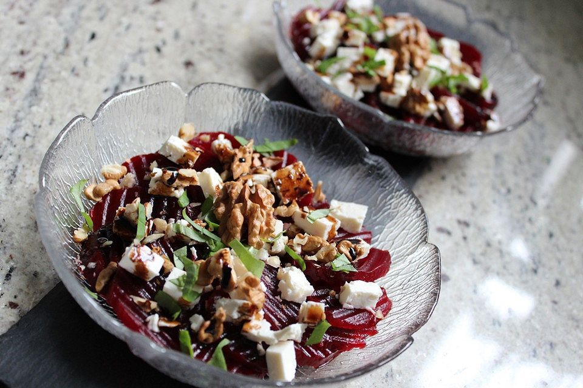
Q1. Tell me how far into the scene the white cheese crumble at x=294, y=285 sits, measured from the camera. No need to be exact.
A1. Around 13 in.

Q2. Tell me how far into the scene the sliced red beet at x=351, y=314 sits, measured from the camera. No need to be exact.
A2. Around 13 in.

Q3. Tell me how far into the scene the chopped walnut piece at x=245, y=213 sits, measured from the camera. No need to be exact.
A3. Around 14 in.

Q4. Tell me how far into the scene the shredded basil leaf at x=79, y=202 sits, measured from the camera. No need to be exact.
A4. Around 13 in.

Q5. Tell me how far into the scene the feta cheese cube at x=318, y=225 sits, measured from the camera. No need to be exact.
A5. Around 14 in.

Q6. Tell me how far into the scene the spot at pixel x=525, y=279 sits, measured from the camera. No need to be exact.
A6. Around 17 in.

